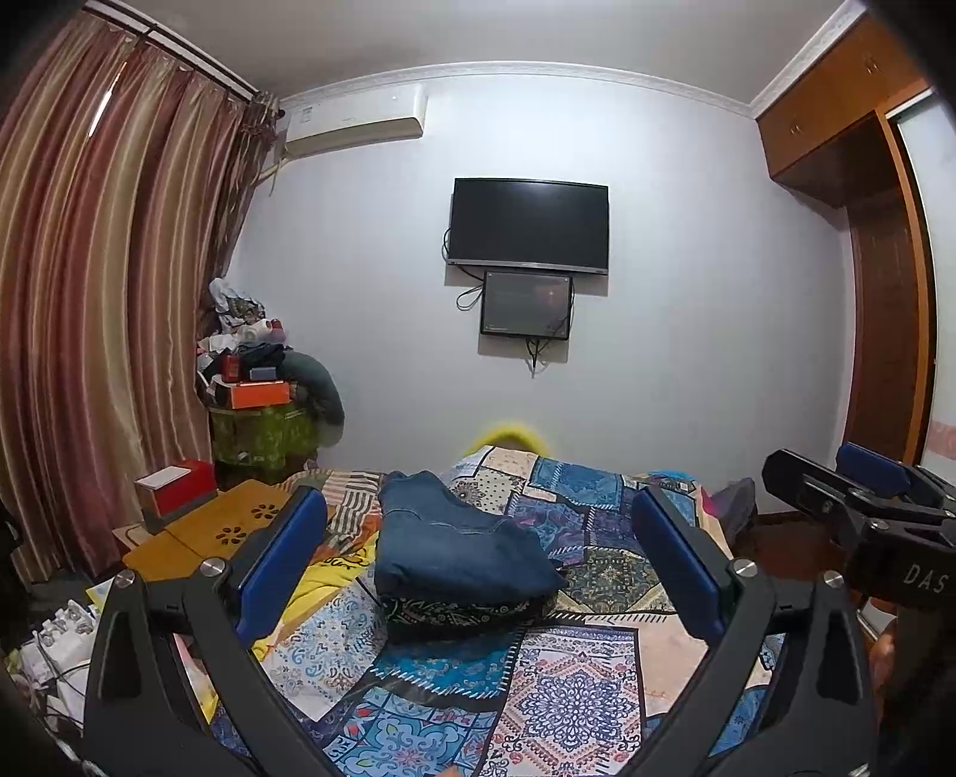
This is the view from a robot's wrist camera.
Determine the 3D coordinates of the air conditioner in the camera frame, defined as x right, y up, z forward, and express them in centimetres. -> (-68.0, 139.8, 151.8)
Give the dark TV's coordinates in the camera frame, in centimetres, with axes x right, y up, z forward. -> (21.5, 72.2, 154.6)
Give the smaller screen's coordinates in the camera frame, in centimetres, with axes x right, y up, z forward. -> (20.3, 35.0, 157.5)
